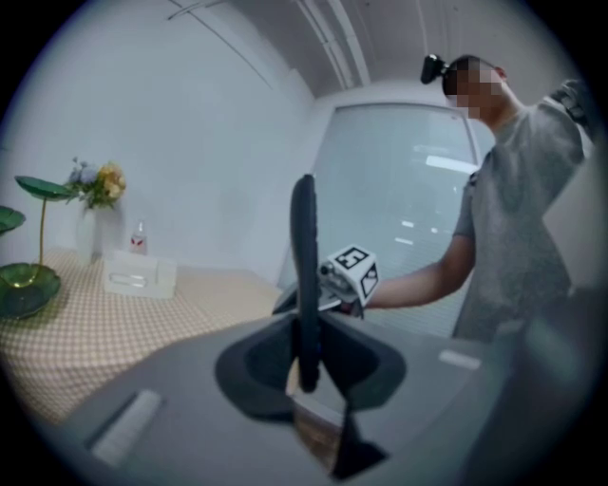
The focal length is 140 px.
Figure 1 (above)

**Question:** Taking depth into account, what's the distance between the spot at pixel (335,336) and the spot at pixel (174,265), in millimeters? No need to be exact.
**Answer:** 617 mm

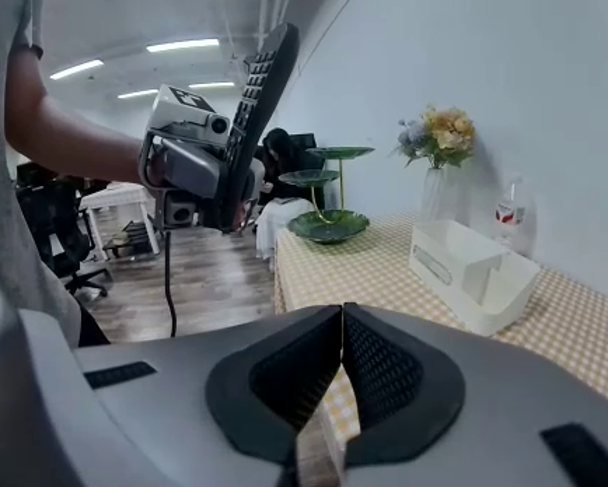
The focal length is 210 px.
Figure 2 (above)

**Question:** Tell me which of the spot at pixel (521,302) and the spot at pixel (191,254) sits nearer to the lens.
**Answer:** the spot at pixel (521,302)

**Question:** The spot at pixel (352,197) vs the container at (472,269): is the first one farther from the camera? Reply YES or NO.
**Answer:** YES

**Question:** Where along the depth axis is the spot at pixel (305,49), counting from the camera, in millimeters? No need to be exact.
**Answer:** 2034 mm

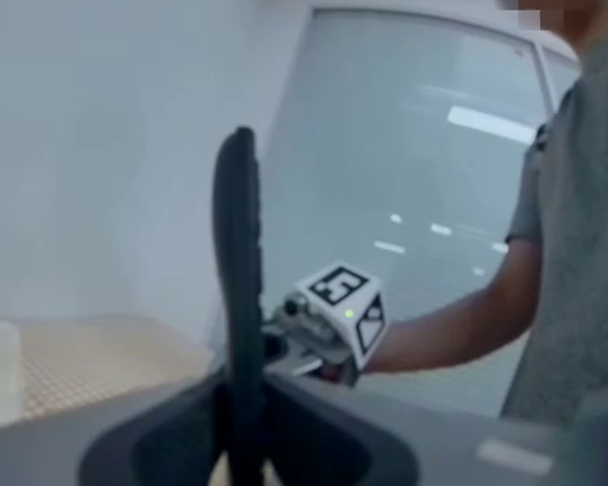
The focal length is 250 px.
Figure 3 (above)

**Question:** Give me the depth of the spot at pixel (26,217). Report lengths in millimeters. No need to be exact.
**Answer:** 370 mm

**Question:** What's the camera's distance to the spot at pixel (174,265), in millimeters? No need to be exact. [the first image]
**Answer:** 423 mm

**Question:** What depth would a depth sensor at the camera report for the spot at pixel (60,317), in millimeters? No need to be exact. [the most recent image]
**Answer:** 486 mm

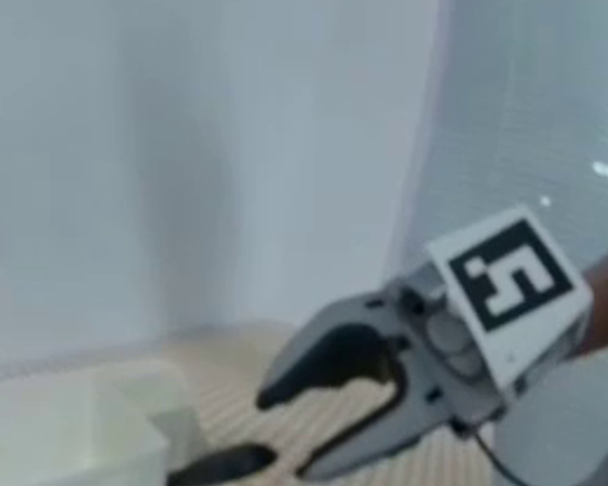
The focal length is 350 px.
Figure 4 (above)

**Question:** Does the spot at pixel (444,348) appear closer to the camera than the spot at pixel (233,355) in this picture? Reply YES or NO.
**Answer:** YES

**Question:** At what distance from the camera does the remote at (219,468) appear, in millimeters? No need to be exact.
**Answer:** 199 mm

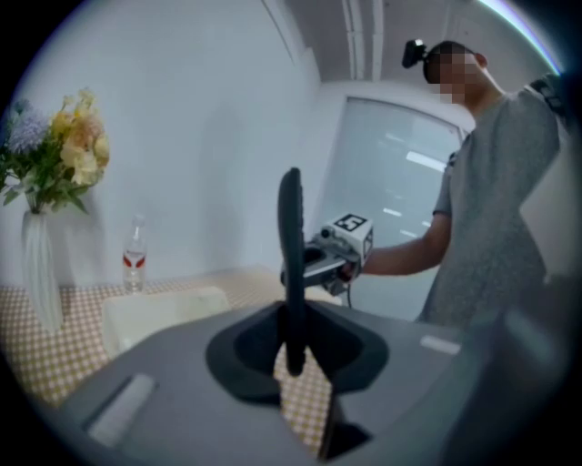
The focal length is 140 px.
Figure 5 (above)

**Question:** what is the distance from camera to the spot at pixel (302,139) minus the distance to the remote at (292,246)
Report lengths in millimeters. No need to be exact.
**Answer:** 868 mm

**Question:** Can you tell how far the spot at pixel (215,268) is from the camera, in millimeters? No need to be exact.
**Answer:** 592 mm

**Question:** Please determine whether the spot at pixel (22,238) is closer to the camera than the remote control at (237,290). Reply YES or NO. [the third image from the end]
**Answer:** NO

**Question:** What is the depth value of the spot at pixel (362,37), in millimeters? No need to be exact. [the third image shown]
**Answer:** 994 mm

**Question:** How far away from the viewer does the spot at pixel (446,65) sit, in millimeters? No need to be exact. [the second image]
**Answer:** 461 mm

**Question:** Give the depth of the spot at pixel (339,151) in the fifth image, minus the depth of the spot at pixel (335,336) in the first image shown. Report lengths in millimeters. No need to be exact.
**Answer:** 802 mm

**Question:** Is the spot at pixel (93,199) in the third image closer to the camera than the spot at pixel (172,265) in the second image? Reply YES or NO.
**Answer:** YES

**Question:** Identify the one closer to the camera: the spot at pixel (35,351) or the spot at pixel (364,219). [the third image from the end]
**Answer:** the spot at pixel (35,351)

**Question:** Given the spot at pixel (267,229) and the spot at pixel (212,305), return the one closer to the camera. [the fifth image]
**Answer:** the spot at pixel (212,305)

